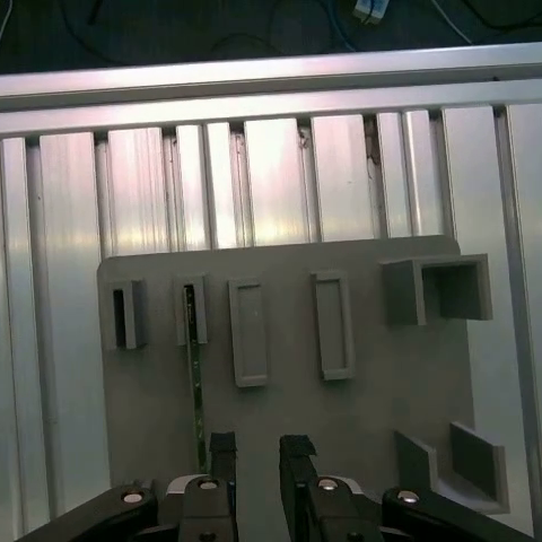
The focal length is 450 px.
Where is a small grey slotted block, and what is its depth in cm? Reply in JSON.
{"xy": [436, 287], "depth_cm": 25.5}
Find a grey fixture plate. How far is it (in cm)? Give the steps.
Location: (403, 383)
Edges: (106, 404), (470, 380)
Span in pixels = √((470 - 106)² + (404 - 380)²) = 365 px
Real span ≈ 20.6 cm
Depth = focal length × real span / span in pixels = 450 × 20.6 / 365 = 25.4 cm
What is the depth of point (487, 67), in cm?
26.6
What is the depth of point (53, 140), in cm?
25.9
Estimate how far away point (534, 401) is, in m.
0.26
